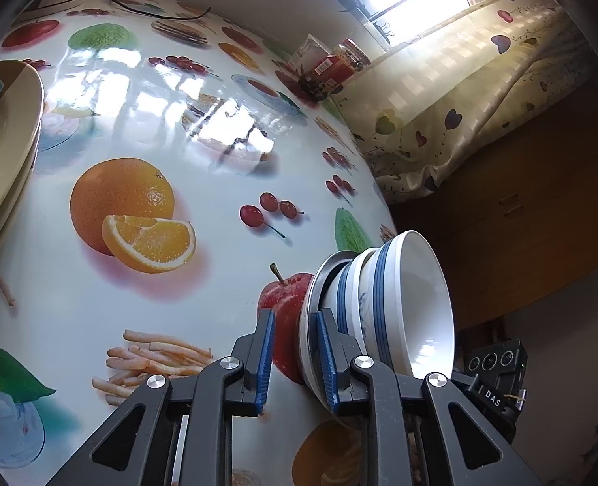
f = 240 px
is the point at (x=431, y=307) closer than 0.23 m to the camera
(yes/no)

yes

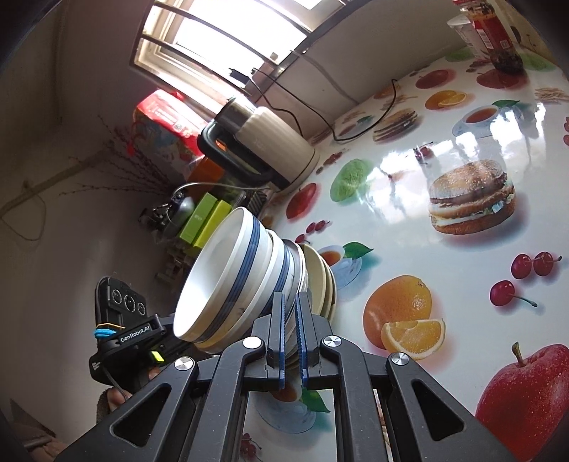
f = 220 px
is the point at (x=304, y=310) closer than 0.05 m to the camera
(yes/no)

no

